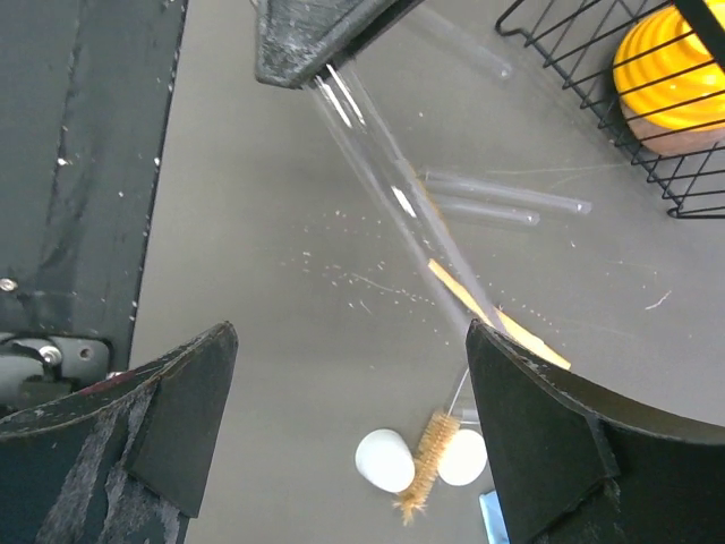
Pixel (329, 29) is 22.0 cm above the table.
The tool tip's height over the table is 20.4 cm.
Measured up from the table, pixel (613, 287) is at 0.0 cm.
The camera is 34.5 cm above the table.
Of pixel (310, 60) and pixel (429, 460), pixel (310, 60) is higher.
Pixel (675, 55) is 7.6 cm above the table.
